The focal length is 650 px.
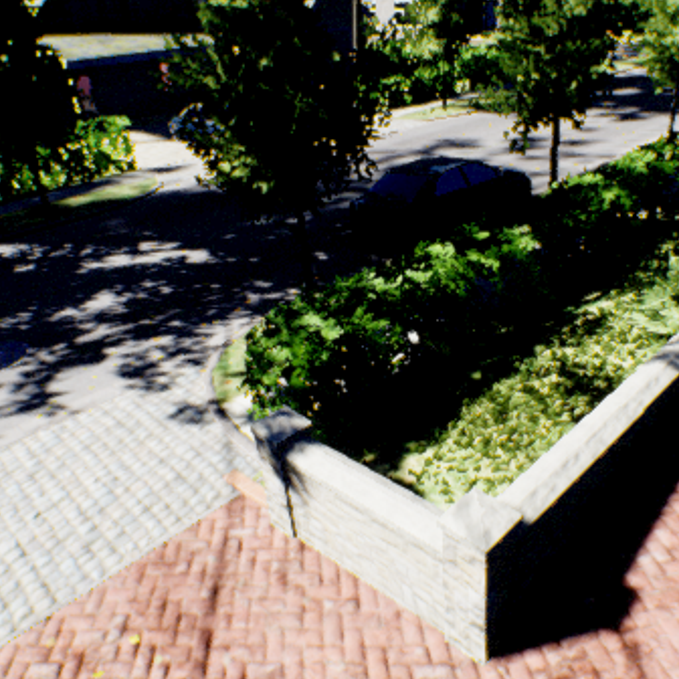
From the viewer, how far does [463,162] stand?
13996 millimetres

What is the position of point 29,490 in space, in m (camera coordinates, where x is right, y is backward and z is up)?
(-3.70, -8.41, -1.79)

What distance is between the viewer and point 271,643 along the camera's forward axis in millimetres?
5813

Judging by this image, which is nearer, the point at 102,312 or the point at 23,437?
the point at 23,437

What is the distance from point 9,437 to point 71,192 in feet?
41.9

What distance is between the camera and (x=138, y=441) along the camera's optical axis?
902 centimetres

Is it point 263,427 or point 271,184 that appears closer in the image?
point 263,427

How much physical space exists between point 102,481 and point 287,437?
10.4ft

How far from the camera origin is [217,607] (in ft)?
20.9

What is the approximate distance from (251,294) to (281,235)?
3.22 m

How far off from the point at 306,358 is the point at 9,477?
13.8 ft

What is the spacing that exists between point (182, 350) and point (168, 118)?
23.6 meters

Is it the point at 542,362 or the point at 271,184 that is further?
the point at 271,184

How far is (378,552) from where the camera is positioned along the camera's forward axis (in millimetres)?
5787

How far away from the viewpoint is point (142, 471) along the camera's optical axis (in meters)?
8.45

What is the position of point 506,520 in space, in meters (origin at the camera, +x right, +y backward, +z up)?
(1.22, -4.63, -1.29)

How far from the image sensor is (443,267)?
910 cm

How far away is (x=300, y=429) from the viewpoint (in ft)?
21.4

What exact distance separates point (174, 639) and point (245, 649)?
73cm

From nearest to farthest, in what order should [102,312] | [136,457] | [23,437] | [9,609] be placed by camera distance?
[9,609], [136,457], [23,437], [102,312]

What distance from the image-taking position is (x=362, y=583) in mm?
6197

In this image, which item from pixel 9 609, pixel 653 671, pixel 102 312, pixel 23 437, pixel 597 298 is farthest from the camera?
pixel 102 312

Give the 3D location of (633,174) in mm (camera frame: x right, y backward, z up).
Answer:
(5863, -12127, 3284)
